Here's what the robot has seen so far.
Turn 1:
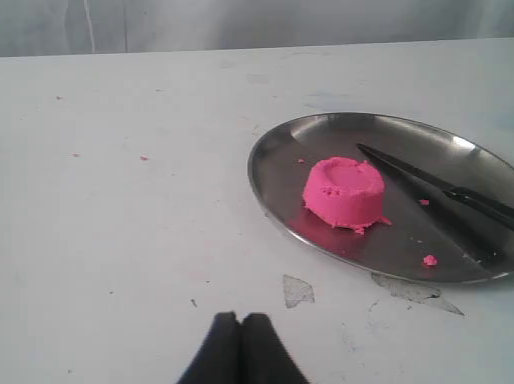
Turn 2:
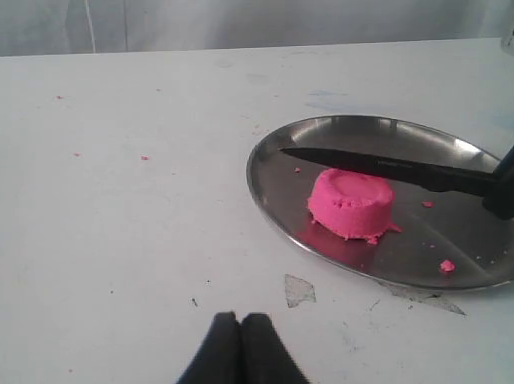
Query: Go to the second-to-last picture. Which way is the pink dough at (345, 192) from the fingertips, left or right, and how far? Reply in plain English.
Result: To line the gripper up with the pink dough at (345, 192), it needs to move 8.3 cm right.
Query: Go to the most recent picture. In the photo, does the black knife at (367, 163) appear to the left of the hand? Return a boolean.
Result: False
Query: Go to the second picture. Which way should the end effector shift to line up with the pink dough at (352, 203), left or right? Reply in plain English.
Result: Relative to the gripper, the pink dough at (352, 203) is on the right.
